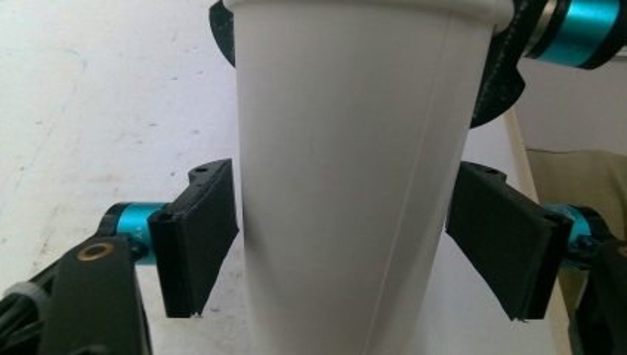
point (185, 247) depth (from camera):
7.1 cm
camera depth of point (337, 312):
8.1 cm
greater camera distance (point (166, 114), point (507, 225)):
point (166, 114)
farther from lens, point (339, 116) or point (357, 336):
point (357, 336)
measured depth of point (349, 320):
8.1 cm
